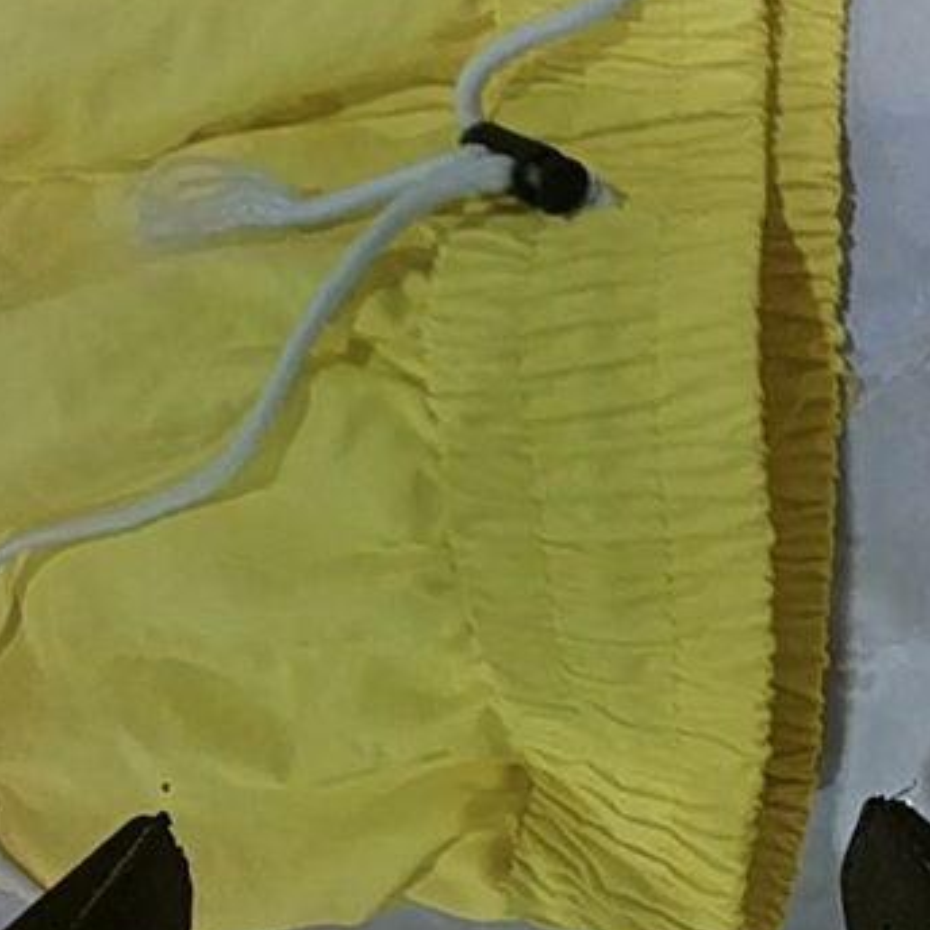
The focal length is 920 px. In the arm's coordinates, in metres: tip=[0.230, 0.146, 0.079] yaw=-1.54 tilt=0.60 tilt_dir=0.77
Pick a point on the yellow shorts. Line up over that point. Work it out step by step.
Yellow shorts: at (517, 601)
Where the gripper would land: (617, 761)
Gap right in the picture ≈ -0.015 m
Gap up in the picture ≈ 0.023 m
Picture right, in the arm's axes = (cos(yaw), sin(yaw)) = (cos(-1.54), sin(-1.54)) = (0.031, -1.000)
Picture up, in the arm's axes = (-sin(yaw), cos(yaw)) = (1.000, 0.031)
Move = gap right × picture right + gap up × picture up = -0.015 × (0.031, -1.000) + 0.023 × (1.000, 0.031) = (0.023, 0.016) m
Goal = tip + move = (0.230, 0.146) + (0.023, 0.016) = (0.253, 0.162) m
Length of the move = √(0.023² + 0.016²) = 0.028 m
Lined up already (within 0.02 m)? 0.028 ≥ 0.02, so no
